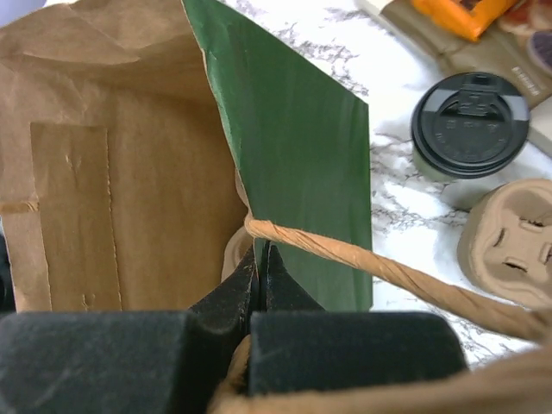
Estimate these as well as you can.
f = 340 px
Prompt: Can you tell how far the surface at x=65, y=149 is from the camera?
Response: around 174 millimetres

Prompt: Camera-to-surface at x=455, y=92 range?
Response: around 275 millimetres

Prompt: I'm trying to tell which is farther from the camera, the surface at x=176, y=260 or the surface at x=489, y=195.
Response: the surface at x=489, y=195

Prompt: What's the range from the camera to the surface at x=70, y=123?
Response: around 176 millimetres

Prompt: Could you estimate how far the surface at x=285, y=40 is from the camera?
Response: around 444 millimetres

